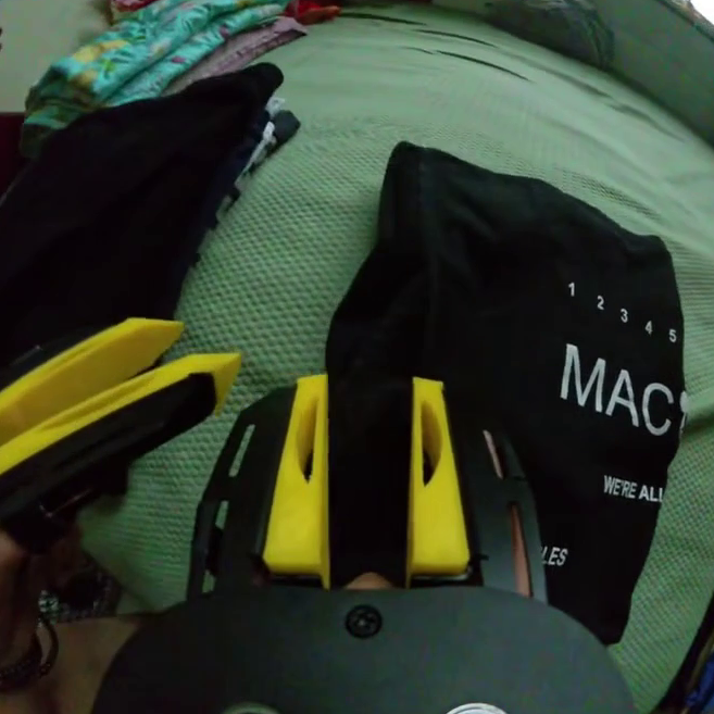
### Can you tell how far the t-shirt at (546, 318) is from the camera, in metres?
Approximately 0.180 metres

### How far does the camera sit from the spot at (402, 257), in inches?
Approximately 7.0 inches

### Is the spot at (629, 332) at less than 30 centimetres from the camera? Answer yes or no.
Yes

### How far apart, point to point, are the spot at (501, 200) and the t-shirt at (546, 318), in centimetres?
Approximately 9.4 centimetres

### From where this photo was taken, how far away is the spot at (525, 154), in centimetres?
Approximately 26.9 centimetres

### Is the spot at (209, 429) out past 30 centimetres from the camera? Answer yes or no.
No

